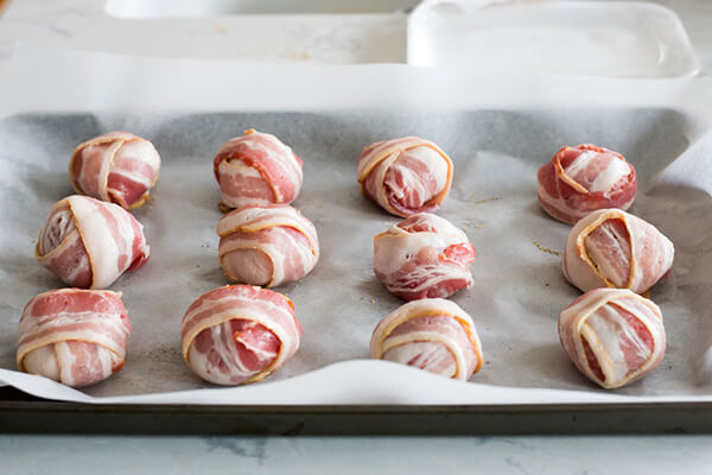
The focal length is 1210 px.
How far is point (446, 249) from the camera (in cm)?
67.2
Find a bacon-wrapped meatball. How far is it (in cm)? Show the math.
Pixel: (239, 334)
Opposite edges: (183, 346), (298, 321)
Apparent span = √((298 − 183)² + (346 − 321)²) = 118 px
Actual span ≈ 6.0 cm
Depth = focal length × actual span / apparent span = 1210 × 6.0 / 118 = 61.5 cm
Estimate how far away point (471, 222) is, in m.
0.742
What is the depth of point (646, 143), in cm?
77.7
